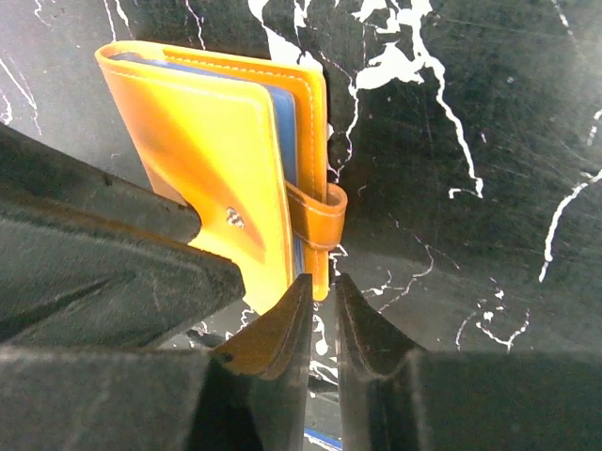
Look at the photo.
What's the z-distance of the card holder at (200, 140) from the camera? Answer in metres. Digits only. 0.13
From this vantage point, how far off is point (37, 200)? Answer in metres. Digits only. 0.09
If you measured from the camera, would point (121, 373) or point (290, 302) be closer? point (121, 373)
camera to point (402, 303) distance pls
Answer in metres. Digits only. 0.17
What's farther from the viewpoint: point (87, 103) or point (436, 41)? point (87, 103)
depth from camera for point (438, 101)
Answer in metres. Digits only. 0.11
